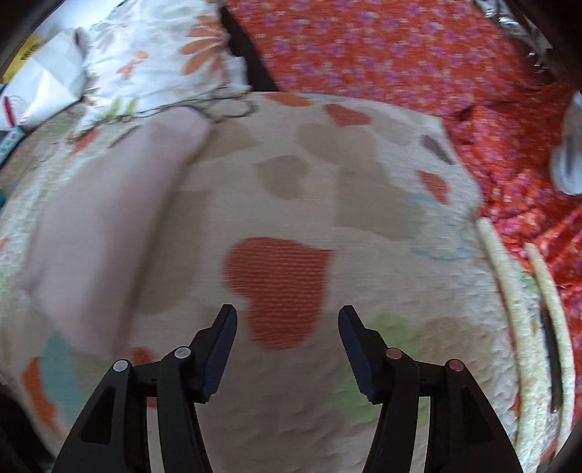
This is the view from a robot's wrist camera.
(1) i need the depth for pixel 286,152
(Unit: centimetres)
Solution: 25.6 centimetres.
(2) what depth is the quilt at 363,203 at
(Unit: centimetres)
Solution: 22.4 centimetres.
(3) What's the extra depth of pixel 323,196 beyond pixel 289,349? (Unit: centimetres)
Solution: 8.2 centimetres.
